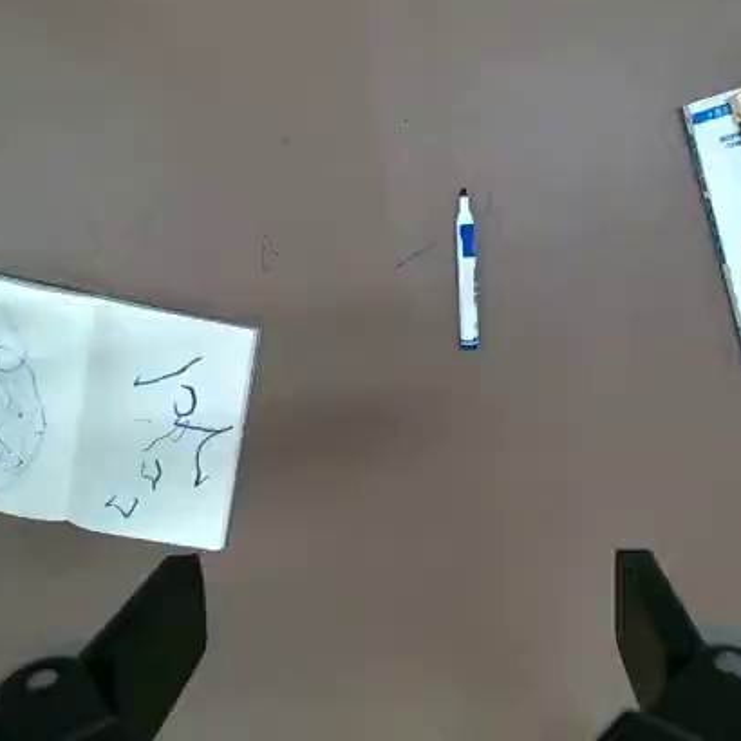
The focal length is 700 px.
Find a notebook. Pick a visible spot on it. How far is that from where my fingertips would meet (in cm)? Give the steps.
Where the fingertips would meet: pixel (415, 555), depth ≈ 15.6 cm
Notebook: pixel (145, 398), depth ≈ 62.1 cm
Ahead = object depth - fingertip depth = 62.1 - 15.6 = 46.5 cm
Right of the fingertips ≈ -26.6 cm
Down from the fingertips ≈ 2.4 cm
Straight-line distance = sqrt(ahead^2 + right^2 + down^2) = sqrt(46.5^2 + (-26.6)^2 + 2.4^2) = 53.6 cm
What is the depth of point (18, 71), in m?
0.591
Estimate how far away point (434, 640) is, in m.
0.657
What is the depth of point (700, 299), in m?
0.605
